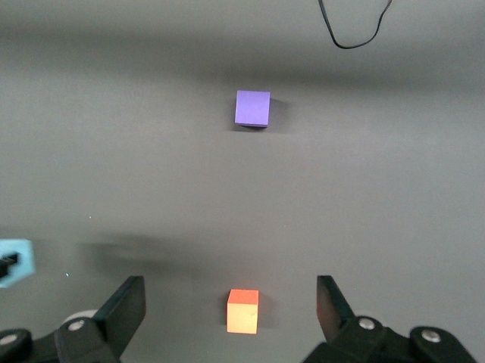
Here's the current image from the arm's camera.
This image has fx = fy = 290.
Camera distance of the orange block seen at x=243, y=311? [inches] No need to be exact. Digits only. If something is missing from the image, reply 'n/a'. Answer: 23
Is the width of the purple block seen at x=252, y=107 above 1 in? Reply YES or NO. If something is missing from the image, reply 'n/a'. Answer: YES
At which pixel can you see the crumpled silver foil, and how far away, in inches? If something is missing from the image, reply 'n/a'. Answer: n/a
